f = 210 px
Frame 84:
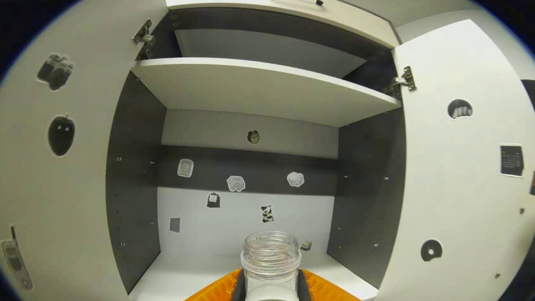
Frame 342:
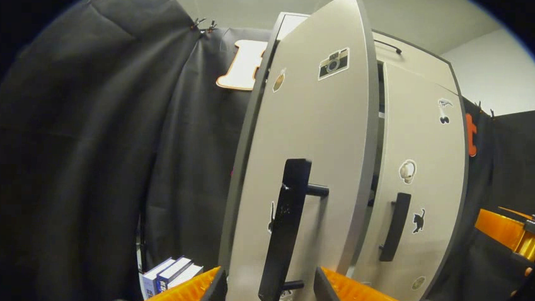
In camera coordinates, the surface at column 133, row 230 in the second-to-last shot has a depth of 278 mm.
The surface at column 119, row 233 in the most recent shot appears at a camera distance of 452 mm.
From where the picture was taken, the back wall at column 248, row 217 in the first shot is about 456 mm away.
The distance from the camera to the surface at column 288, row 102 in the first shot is 413 mm.
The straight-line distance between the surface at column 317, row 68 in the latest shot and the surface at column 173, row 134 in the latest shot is 615 mm.
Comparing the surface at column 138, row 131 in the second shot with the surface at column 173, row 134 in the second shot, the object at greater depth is the surface at column 173, row 134 in the second shot.
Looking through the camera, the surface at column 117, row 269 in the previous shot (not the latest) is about 165 mm away.
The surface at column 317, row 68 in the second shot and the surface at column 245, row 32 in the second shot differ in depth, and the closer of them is the surface at column 317, row 68 in the second shot.
